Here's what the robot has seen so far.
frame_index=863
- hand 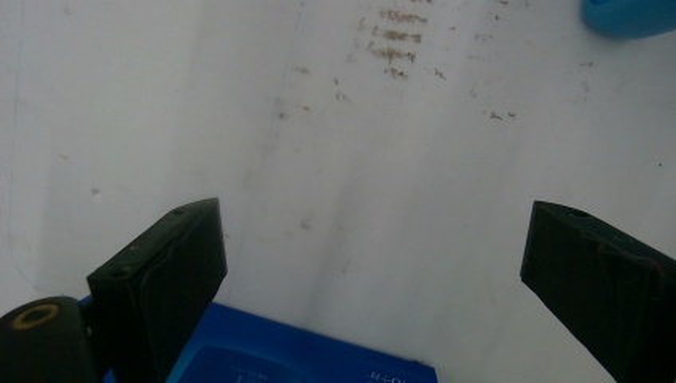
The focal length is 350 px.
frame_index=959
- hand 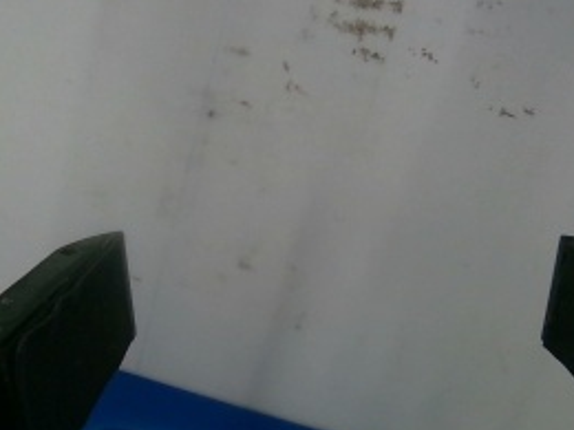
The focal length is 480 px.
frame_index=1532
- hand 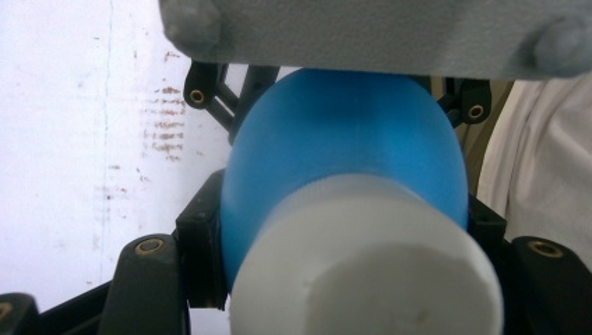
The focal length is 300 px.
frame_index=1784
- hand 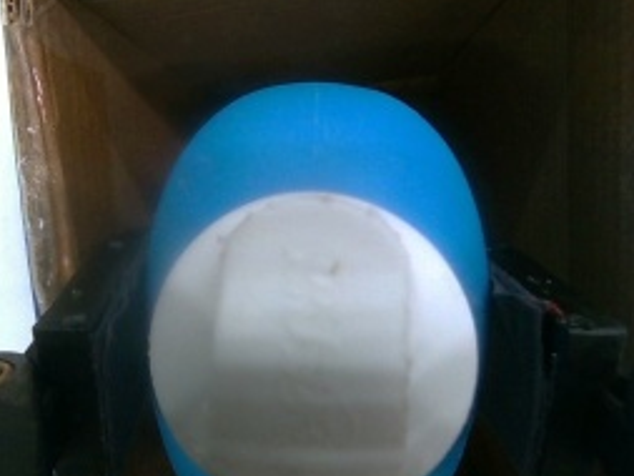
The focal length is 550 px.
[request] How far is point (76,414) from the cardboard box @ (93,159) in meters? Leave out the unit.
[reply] 0.056
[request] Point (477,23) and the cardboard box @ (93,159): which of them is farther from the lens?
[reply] point (477,23)
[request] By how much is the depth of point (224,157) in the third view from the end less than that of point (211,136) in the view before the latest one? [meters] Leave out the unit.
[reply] 0.066
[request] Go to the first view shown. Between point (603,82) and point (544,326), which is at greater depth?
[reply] point (544,326)
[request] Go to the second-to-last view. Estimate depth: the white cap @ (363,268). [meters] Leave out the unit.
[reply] 0.052
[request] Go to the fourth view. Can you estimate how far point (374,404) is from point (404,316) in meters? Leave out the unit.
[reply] 0.011
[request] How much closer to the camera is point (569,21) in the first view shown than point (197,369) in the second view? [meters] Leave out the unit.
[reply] 0.054
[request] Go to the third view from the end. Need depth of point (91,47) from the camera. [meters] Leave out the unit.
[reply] 0.231
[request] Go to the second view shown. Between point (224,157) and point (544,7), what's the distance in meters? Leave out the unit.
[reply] 0.158
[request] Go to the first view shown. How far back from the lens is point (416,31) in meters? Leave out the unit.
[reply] 0.211
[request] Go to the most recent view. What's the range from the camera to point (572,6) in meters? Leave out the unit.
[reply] 0.105
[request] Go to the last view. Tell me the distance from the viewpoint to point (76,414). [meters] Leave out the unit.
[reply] 0.067
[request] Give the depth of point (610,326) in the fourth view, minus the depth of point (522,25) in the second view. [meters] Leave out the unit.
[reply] -0.140
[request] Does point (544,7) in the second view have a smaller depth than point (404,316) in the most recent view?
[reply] No
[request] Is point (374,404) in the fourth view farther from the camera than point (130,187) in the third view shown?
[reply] No
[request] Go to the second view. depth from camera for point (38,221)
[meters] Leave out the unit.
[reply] 0.251
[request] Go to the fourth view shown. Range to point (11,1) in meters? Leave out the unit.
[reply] 0.082
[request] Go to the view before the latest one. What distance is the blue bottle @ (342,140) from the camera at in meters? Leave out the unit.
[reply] 0.074
